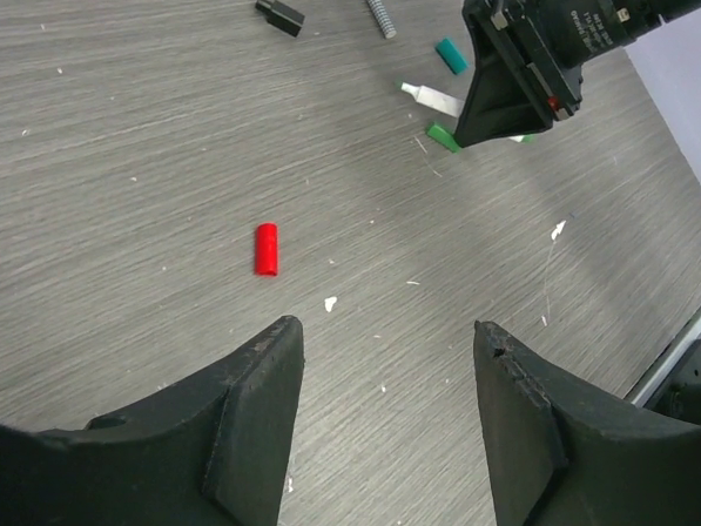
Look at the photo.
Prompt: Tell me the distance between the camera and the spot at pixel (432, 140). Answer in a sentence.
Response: In camera coordinates, the spot at pixel (432, 140) has a depth of 39.9 cm.

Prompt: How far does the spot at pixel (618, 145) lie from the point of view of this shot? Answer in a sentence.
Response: The photo places the spot at pixel (618, 145) at a depth of 51.9 cm.

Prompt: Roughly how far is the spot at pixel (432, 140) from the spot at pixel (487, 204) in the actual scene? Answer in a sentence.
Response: Taking depth into account, the spot at pixel (432, 140) and the spot at pixel (487, 204) are 6.8 cm apart.

